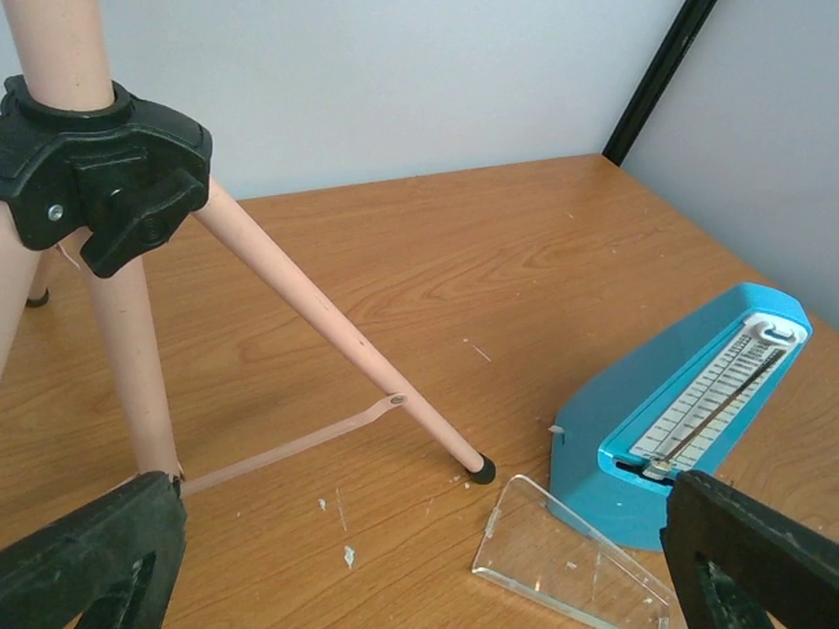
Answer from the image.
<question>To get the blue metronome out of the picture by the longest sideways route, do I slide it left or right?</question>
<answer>Left.</answer>
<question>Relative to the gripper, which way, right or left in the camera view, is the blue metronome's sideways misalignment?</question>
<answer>Right.</answer>
